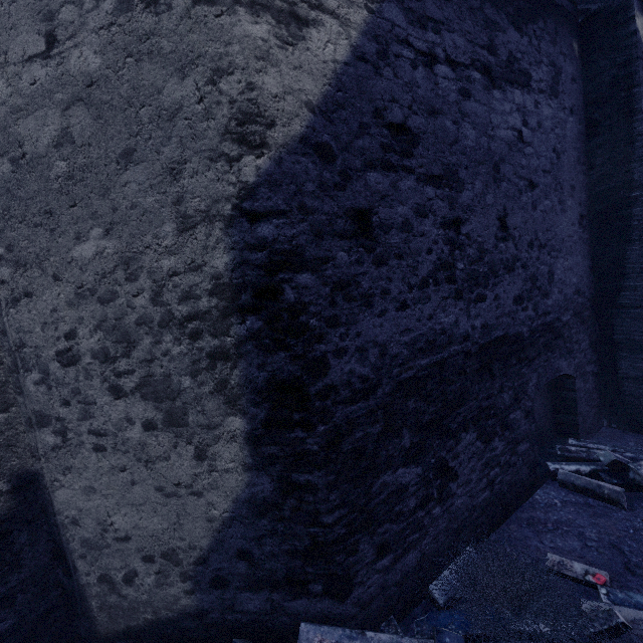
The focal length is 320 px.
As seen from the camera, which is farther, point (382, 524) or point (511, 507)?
point (511, 507)

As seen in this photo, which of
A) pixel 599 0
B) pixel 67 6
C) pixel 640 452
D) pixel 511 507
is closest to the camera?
pixel 67 6

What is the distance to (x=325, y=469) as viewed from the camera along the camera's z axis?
2756 millimetres

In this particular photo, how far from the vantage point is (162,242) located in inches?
108

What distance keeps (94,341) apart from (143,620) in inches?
114

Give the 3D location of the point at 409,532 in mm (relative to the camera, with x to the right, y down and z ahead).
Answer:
(888, 2137, 3248)

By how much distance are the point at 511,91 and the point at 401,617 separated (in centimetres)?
631

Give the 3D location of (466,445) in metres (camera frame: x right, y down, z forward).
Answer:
(1.69, 1.45, 3.75)

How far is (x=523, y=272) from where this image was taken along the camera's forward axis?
14.4 ft

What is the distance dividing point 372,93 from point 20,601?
601 centimetres

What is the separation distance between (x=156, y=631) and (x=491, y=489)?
4030mm

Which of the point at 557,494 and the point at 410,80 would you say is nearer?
the point at 410,80

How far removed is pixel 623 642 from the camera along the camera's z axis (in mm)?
2734

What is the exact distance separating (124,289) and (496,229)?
4.23m

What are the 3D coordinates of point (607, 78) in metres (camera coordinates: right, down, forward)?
(4.55, -3.86, 5.11)

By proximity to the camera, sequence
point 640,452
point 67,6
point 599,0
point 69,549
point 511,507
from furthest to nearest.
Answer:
point 599,0, point 640,452, point 511,507, point 69,549, point 67,6

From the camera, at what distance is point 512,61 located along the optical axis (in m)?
4.27

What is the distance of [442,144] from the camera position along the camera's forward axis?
3.55 meters

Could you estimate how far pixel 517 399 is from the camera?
4355 millimetres

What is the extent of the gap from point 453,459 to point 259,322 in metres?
2.70

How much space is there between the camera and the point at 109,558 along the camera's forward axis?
326cm

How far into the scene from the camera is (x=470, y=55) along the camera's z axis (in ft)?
12.5

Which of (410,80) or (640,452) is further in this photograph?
(640,452)
